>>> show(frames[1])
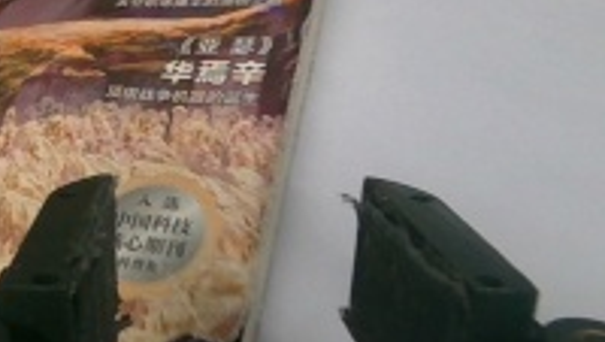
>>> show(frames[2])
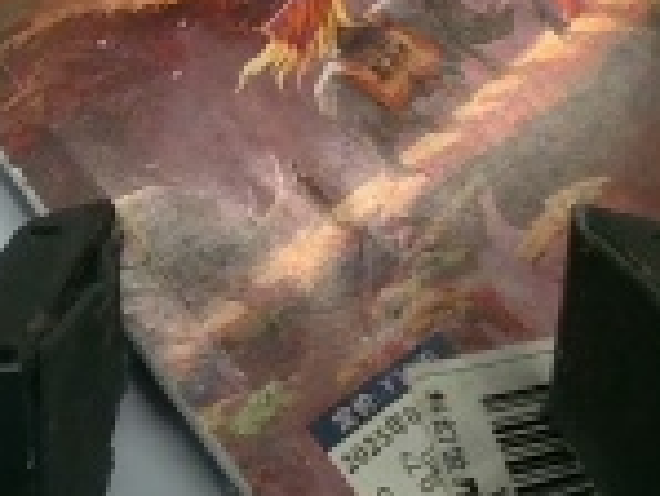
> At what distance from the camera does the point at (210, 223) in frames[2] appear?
114 millimeters
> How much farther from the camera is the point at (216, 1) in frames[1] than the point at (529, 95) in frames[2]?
46 millimeters
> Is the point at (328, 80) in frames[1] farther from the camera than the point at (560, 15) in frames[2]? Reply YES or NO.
YES
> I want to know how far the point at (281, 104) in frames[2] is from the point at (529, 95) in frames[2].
33 millimeters
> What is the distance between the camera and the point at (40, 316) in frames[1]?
69 millimeters
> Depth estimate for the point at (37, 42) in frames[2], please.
121 millimeters
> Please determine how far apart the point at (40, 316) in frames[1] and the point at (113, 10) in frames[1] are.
123 millimeters
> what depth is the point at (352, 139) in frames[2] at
122 millimeters
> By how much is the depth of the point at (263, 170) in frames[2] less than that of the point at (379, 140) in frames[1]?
37 millimeters
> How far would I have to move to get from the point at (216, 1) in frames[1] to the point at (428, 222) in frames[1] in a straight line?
107 millimeters
